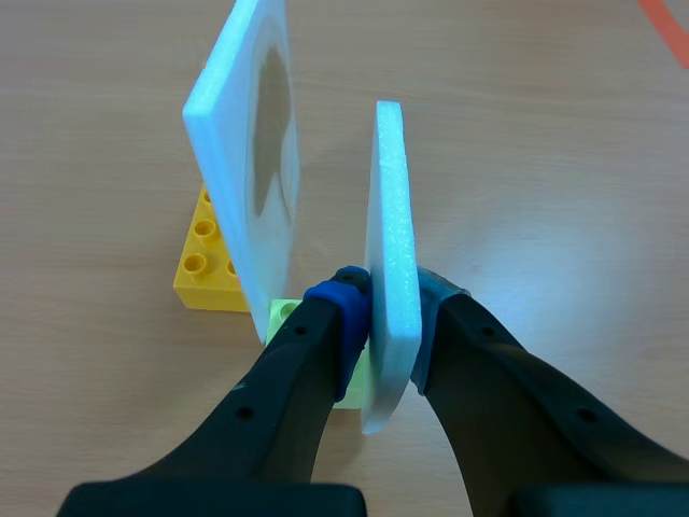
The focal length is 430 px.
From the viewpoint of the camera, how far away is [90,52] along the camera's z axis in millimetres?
247

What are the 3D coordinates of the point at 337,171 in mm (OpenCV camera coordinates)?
(-5, -47, 210)

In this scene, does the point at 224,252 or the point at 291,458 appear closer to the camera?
the point at 291,458

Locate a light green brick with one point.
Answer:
[282,315]

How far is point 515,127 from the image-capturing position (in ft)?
0.76

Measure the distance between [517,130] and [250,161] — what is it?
0.589 feet

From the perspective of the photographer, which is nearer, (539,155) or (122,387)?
(122,387)

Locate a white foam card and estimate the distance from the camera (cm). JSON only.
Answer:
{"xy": [390, 217], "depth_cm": 10.7}

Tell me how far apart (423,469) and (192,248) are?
11.6cm

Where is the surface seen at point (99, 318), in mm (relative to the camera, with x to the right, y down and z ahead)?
(-99, 20, 167)

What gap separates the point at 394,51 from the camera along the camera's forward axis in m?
0.26

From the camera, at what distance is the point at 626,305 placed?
0.595 ft

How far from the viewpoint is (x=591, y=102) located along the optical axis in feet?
0.81

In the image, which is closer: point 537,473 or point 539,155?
point 537,473

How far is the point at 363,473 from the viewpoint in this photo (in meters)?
0.14

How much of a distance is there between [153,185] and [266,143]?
0.356 ft

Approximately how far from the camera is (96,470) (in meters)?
0.14

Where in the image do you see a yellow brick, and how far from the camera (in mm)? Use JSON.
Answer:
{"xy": [204, 260], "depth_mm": 158}

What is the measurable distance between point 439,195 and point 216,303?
0.377 ft

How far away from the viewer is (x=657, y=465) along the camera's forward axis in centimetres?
6.4
